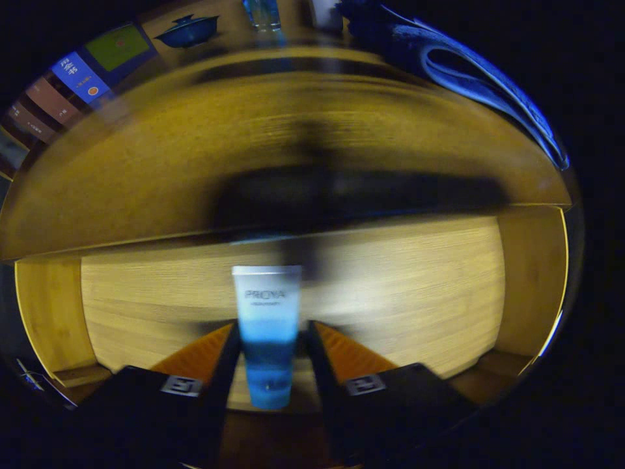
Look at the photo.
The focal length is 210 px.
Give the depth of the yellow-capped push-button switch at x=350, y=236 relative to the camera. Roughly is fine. not in this picture
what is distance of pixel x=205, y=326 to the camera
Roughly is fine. about 12cm
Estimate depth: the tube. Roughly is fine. about 10cm
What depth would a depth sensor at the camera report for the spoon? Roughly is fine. not in view
